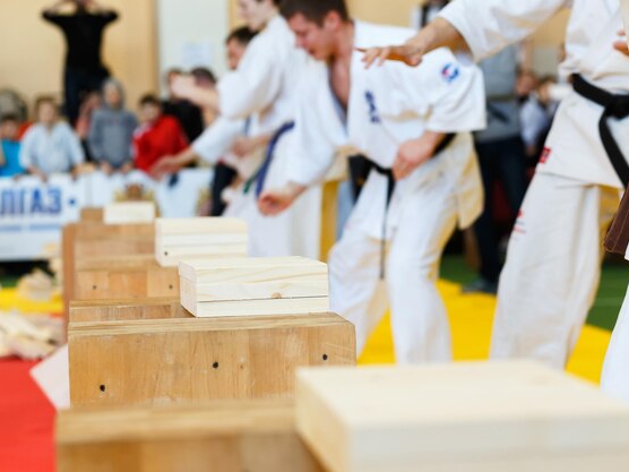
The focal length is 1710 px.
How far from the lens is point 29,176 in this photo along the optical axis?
45.9 feet

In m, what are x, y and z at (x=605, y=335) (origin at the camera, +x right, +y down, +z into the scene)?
(1.32, 0.45, 7.74)

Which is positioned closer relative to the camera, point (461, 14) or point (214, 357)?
point (214, 357)

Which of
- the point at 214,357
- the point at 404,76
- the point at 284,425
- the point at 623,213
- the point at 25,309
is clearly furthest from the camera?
the point at 25,309

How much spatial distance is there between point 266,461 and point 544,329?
309 centimetres

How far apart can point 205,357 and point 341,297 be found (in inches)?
142

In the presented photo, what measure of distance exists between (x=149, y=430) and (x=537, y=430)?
17.7 inches

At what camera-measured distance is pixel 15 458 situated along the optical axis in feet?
14.5

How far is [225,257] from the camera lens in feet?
12.8

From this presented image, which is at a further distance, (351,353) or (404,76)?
(404,76)

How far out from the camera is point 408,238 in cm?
555

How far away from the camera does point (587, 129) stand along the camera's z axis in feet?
15.1

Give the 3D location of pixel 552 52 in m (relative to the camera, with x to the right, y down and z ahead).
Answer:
(2.82, -2.17, 20.23)

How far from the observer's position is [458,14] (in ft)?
14.0

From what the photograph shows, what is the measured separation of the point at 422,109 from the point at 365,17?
1437 cm

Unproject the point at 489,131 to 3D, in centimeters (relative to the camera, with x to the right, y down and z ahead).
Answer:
(110, -66, 1079)

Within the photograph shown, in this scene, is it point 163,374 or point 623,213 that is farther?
point 623,213

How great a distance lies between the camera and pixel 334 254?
613 centimetres

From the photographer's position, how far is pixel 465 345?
7390 millimetres

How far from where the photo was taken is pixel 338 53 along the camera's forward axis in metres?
6.20

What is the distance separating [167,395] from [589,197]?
2.36 metres

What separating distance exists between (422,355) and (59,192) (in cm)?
877

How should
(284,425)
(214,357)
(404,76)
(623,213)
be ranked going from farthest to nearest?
1. (404,76)
2. (623,213)
3. (214,357)
4. (284,425)
